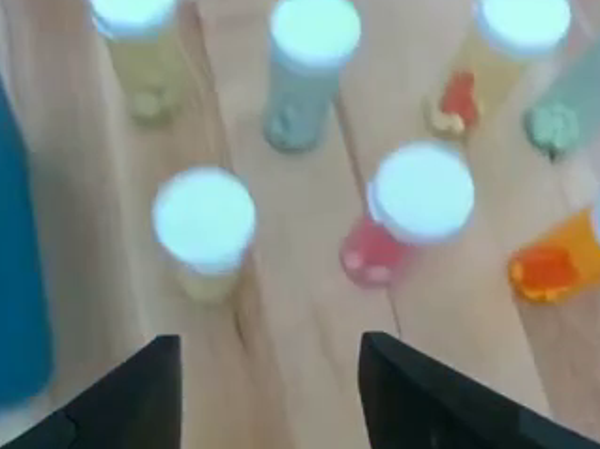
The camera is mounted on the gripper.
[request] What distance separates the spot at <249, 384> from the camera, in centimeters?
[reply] 20.7 centimeters
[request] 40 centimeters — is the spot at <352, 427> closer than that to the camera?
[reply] Yes
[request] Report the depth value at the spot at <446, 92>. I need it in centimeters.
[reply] 23.6 centimeters
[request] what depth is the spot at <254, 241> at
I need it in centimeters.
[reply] 22.4 centimeters
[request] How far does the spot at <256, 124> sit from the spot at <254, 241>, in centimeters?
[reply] 4.8 centimeters
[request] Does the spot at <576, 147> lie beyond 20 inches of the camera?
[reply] No
